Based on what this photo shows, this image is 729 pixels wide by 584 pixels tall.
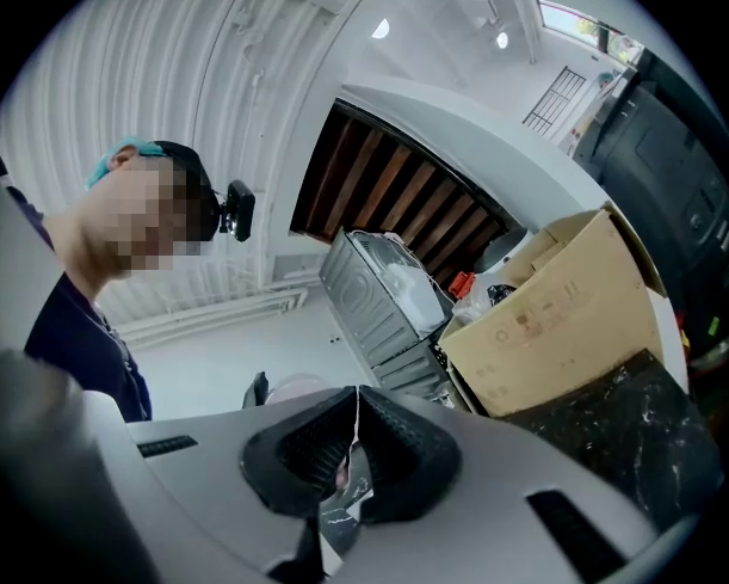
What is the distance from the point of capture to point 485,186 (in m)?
1.570

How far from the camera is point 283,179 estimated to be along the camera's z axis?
1240mm

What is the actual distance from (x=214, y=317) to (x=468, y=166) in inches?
123.02

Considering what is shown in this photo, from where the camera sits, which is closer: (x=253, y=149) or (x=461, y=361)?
(x=461, y=361)

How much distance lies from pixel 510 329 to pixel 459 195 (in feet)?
6.131

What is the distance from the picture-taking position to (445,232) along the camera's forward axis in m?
1.905

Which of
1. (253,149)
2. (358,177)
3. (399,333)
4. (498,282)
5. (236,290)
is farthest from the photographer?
(236,290)

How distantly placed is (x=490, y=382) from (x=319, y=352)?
2410 millimetres

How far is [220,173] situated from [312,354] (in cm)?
233.2

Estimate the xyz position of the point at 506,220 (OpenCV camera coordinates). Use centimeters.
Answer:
(171.4, -86.0, 177.1)

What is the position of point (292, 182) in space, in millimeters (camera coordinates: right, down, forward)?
(-590, -914, 1297)

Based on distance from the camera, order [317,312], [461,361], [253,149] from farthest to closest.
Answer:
[317,312] → [253,149] → [461,361]

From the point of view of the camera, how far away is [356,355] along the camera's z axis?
2715 mm

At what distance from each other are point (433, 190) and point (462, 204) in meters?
0.352

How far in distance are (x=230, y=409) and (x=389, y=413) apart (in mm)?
2476

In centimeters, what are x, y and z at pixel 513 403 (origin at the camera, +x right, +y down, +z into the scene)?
(39.4, 29.1, 35.0)

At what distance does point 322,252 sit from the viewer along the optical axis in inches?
85.68

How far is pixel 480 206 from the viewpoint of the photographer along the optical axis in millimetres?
1688

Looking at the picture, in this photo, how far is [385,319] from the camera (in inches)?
39.00

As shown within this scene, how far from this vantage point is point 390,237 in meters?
1.379

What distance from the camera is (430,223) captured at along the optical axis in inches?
73.90

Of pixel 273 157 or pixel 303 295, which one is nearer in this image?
pixel 273 157

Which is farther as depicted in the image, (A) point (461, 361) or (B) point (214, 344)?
(B) point (214, 344)
